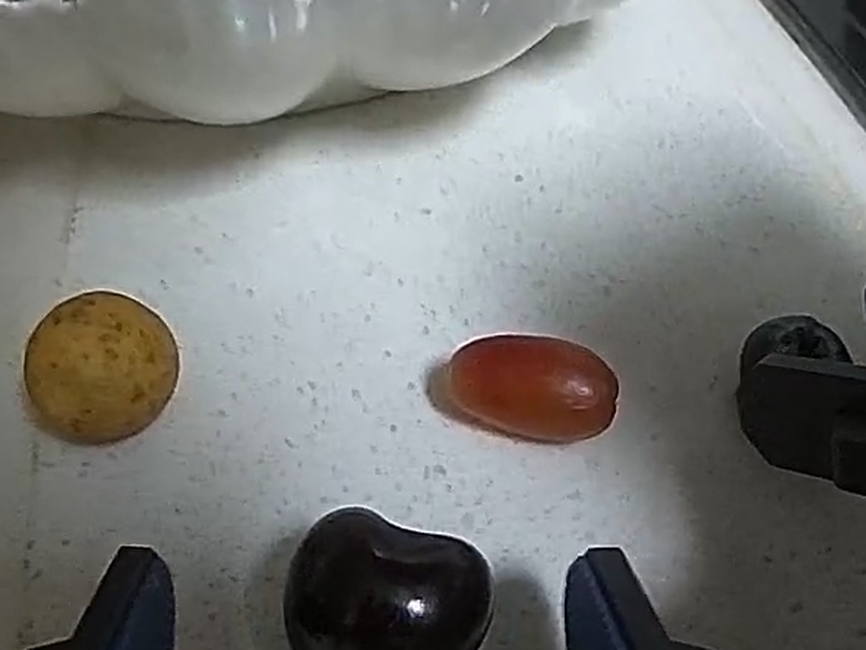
1. After mirroring the image left-to-right, would the dark cherry at (389, 609) sit to the right or left of the speckled yellow fruit at (101, 363)?
left
2. If the image were rotated 180 degrees, which side of the dark cherry at (389, 609) would the red grape tomato at (536, 385) be on, left or right?
left
3. After turning the picture upside down, would the dark cherry at (389, 609) end up nearer the top edge than the speckled yellow fruit at (101, 363)?
yes
4. Which side of the speckled yellow fruit at (101, 363), right or left, should a spoon go if it must sit between the speckled yellow fruit at (101, 363) and the red grape tomato at (536, 385) in the picture?
right
5. If the robot collected items in top-down order as shown in the photo, which of the dark cherry at (389, 609) or the red grape tomato at (536, 385) would be collected earlier?
the red grape tomato
